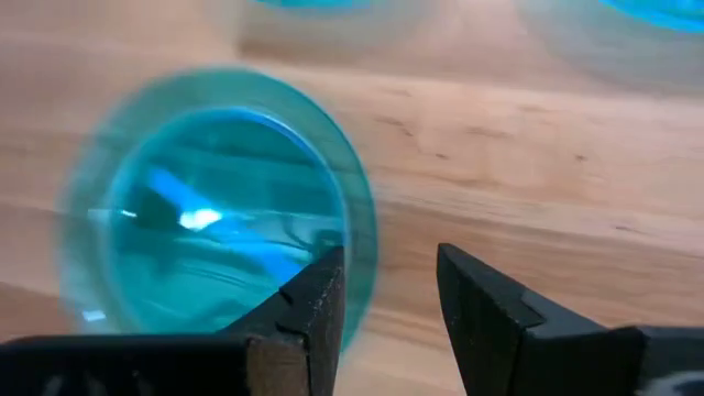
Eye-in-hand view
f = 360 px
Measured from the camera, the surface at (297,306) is 7 cm away.
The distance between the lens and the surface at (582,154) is 15 cm.
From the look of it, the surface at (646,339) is 4 cm from the camera.
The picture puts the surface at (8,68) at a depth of 19 cm.
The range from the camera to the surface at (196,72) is 17 cm.
